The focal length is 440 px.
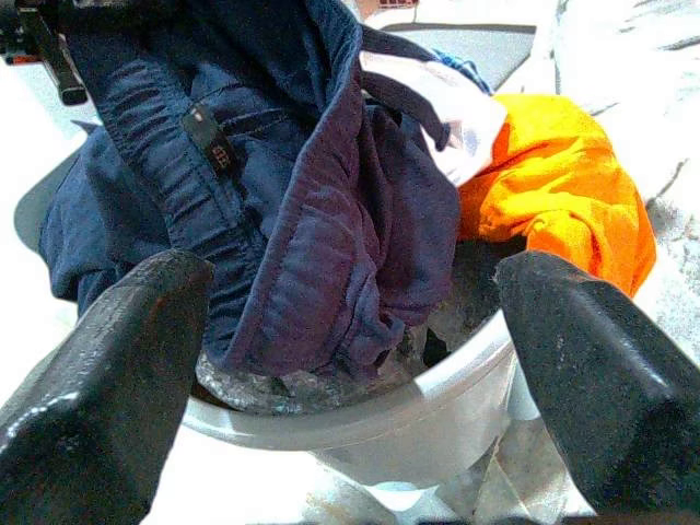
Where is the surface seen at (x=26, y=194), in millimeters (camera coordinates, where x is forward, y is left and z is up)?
(349, 255, 52)

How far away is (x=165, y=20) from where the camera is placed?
0.203 metres

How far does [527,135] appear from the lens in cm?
26.3

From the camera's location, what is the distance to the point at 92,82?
0.620 ft

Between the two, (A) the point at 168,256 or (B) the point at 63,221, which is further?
(B) the point at 63,221

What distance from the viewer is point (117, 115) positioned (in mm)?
190

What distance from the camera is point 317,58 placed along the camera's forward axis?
199mm

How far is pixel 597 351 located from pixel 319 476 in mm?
789

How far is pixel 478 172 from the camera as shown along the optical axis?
262 mm

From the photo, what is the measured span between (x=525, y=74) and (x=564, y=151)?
48.6 cm

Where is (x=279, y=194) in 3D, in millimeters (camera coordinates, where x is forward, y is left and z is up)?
(189, 30, 28)

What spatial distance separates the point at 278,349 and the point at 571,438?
110 mm

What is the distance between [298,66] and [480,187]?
0.410 ft

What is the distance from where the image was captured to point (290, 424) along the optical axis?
0.206 meters

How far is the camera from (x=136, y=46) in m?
0.198

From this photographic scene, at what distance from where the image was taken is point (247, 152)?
19.5 cm

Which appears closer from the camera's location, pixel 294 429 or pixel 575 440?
pixel 575 440

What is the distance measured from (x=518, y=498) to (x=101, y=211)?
2.112 feet

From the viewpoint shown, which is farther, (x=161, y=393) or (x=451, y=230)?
(x=451, y=230)

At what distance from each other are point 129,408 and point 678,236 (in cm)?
104.5

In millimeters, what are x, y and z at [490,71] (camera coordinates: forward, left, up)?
(695, -222, 297)

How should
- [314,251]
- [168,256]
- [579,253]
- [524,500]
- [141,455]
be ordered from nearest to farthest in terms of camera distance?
1. [141,455]
2. [168,256]
3. [314,251]
4. [579,253]
5. [524,500]

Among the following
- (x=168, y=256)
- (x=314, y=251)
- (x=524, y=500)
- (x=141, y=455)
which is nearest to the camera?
(x=141, y=455)
